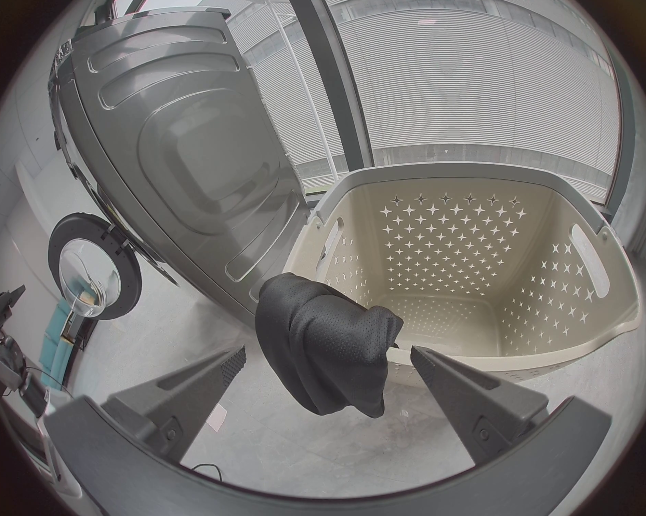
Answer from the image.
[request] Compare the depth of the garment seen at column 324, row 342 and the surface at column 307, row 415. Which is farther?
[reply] the surface at column 307, row 415
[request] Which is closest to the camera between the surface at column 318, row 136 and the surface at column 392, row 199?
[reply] the surface at column 392, row 199
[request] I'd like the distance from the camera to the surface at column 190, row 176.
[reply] 0.235 meters
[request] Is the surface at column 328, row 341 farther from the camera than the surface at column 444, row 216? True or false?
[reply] false
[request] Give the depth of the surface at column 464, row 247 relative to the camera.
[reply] 0.284 meters
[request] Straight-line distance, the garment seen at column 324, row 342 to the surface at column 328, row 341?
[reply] 0.003 meters
